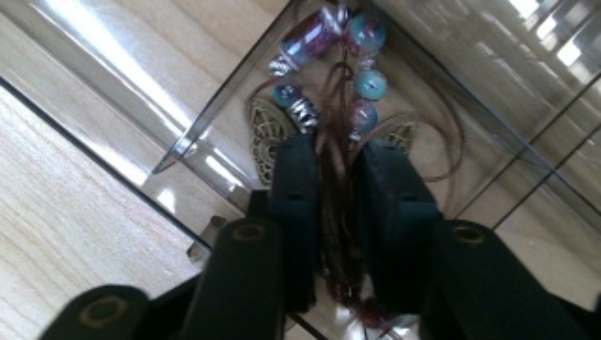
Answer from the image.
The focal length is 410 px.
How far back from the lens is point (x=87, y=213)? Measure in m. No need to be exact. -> 0.12 meters.
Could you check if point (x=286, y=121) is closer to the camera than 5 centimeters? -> No.
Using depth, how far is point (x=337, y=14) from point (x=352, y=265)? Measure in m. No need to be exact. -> 0.06 meters.
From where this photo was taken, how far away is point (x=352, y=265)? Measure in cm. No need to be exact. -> 9 centimeters.
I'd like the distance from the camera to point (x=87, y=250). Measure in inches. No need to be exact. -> 5 inches.
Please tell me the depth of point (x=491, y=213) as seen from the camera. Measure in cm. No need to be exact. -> 12 centimeters.
